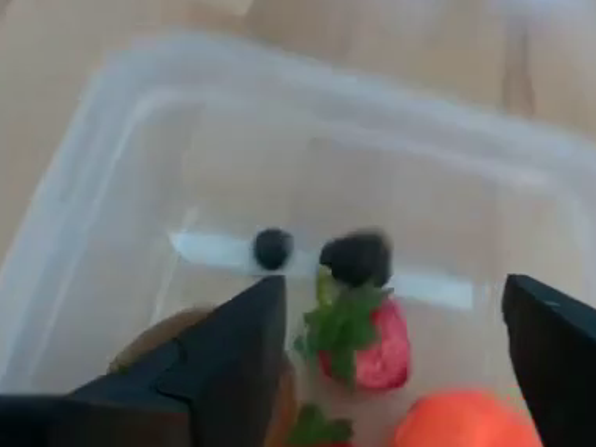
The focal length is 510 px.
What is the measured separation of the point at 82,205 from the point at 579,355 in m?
0.168

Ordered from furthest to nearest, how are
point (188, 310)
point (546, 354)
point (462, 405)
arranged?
1. point (188, 310)
2. point (462, 405)
3. point (546, 354)

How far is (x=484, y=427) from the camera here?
14.8 cm

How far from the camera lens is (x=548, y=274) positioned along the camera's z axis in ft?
0.732

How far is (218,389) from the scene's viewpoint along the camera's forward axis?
0.066 m

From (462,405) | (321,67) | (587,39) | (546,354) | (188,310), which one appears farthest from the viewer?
(587,39)

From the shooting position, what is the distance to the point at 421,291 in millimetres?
204

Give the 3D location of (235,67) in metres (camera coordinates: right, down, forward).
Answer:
(-0.028, -0.072, 0.234)

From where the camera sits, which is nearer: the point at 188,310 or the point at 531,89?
the point at 188,310

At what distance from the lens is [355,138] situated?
0.760 ft

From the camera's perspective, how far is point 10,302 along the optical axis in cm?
16.7

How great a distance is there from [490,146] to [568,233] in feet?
0.188

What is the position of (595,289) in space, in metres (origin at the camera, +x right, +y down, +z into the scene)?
(0.139, 0.031, 0.226)

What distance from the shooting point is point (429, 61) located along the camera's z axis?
0.851 ft

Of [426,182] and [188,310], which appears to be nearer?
[188,310]

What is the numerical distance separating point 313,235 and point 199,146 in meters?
0.059

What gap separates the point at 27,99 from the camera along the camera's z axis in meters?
0.201

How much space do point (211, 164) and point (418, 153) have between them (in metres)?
0.097

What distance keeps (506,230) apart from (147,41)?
18.4 centimetres

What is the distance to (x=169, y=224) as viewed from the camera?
0.629ft

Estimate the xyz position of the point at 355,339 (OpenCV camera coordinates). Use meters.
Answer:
(0.019, 0.038, 0.164)

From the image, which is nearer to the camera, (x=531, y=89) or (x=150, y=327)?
(x=150, y=327)
